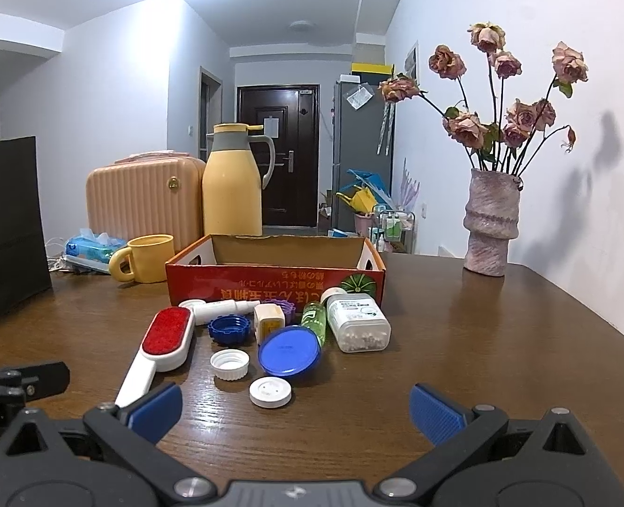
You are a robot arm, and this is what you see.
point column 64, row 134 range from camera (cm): 271.2
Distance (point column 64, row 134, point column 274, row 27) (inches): 104.5
